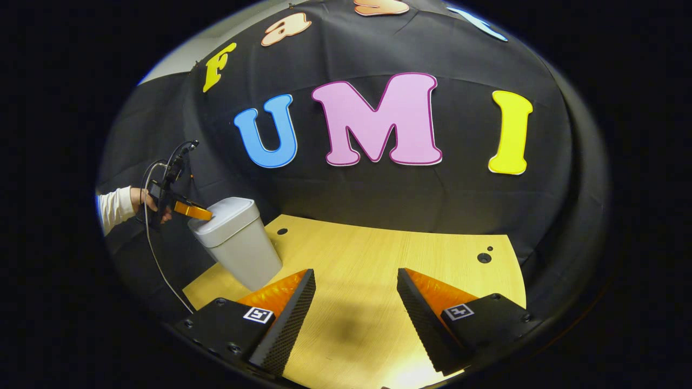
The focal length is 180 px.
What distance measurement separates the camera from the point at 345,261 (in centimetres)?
57.1

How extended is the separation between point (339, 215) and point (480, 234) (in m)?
0.614

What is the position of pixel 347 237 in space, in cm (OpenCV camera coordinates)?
(-0.1, 17.4, 69.5)

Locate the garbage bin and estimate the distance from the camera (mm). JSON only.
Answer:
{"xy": [240, 246], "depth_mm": 417}

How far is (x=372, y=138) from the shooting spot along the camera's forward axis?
0.484 metres

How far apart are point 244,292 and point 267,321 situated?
2.156 feet

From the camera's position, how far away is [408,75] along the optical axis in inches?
13.33

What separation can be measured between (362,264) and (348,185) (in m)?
0.321

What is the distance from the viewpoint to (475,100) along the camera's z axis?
30.3 centimetres

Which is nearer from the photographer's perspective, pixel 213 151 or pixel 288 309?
pixel 288 309

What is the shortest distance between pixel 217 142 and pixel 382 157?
2.957 feet

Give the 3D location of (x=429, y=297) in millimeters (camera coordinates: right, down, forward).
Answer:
(55, 74, 90)

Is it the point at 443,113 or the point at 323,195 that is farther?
the point at 323,195

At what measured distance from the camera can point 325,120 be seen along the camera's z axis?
502 mm

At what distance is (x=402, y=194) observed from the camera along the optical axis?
0.567m

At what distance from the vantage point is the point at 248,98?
0.516m

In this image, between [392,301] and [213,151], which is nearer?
[392,301]

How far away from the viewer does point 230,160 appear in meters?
0.776
